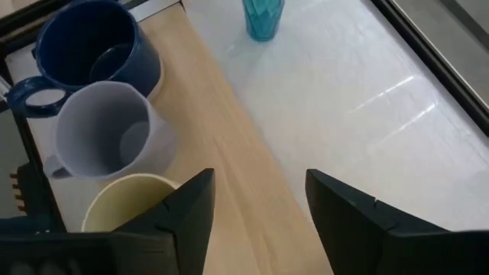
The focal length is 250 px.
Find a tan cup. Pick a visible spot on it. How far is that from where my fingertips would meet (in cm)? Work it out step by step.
Where the fingertips would meet: pixel (267, 180), depth ≈ 10.9 cm
Tan cup: pixel (125, 205), depth ≈ 18.7 cm
Ahead = object depth − fingertip depth = 18.7 − 10.9 = 7.8 cm
Right of the fingertips ≈ -9.9 cm
Down from the fingertips ≈ 3.3 cm
Distance = √(ahead² + right² + down²) = √(7.8² + (-9.9)² + 3.3²) = 13.0 cm
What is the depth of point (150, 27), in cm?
34.3
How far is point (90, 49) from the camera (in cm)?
29.9
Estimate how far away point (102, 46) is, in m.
0.308
